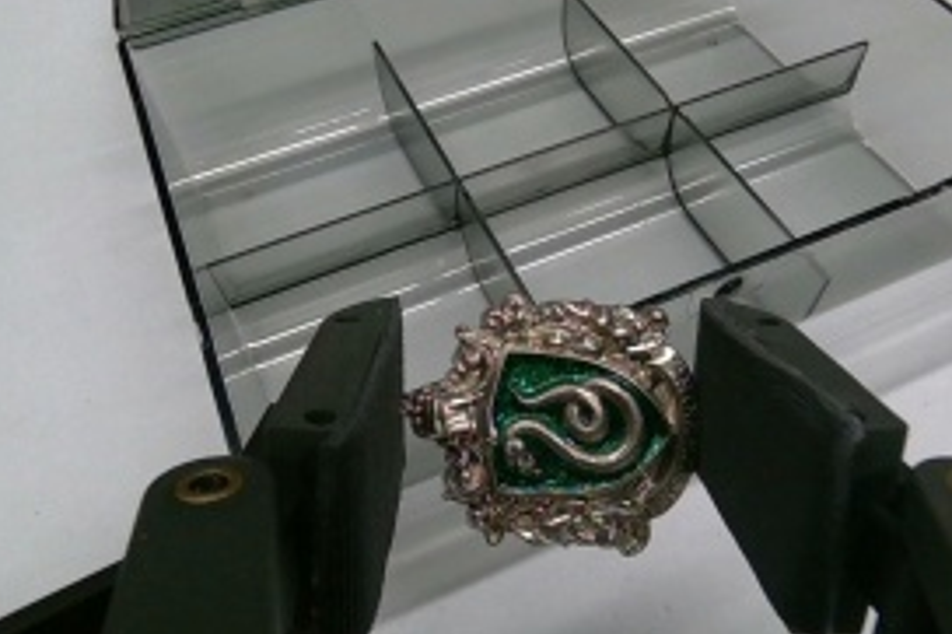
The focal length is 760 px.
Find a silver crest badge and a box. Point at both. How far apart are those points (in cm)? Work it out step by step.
Silver crest badge: at (558, 422), depth: about 9.1 cm
Box: at (593, 197), depth: about 19.9 cm
Gap in the image plane: about 5.2 cm
Depth gap = 19.9 - 9.1 = 10.8 cm
Straight-line distance = sqrt(gap in the image plane^2 + depth gap^2) = sqrt(5.2^2 + 10.8^2) = 12.0 cm
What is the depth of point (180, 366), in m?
0.182
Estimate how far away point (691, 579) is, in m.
0.151
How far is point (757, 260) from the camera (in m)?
0.138
